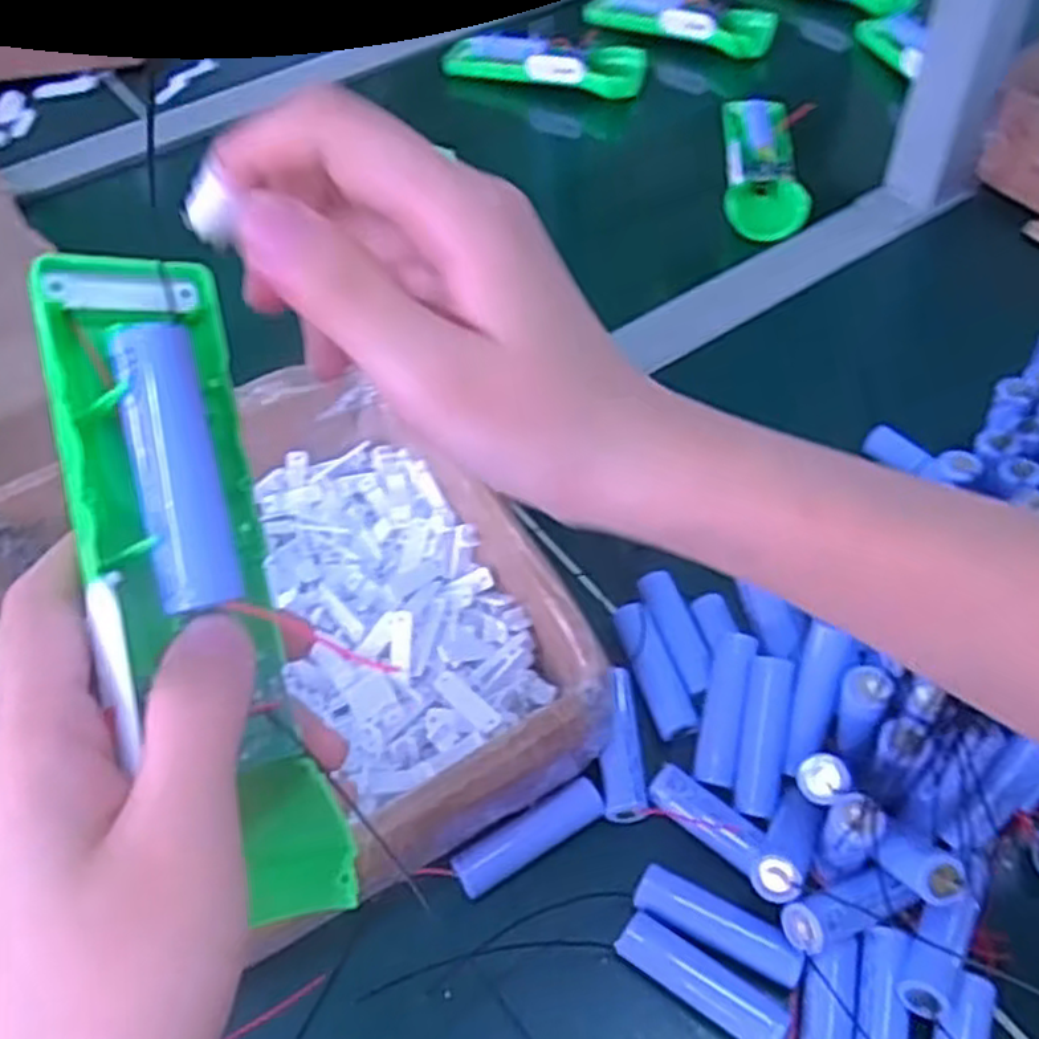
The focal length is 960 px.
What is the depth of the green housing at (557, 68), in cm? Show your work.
Opposite edges: (444, 55), (646, 75)
True span ≈ 16.9 cm
Span in pixels = √((646 − 444)² + (75 − 55)²) = 203 px
Depth = focal length × true span ÷ span in pixels = 960 × 16.9 ÷ 203 = 79.9 cm
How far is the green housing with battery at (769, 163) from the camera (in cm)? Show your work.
Opposite edges: (764, 100), (766, 244)
True span ≈ 10.3 cm
Span in pixels = √((766 − 764)² + (244 − 100)²) = 144 px
Depth = focal length × true span ÷ span in pixels = 960 × 10.3 ÷ 144 = 68.7 cm
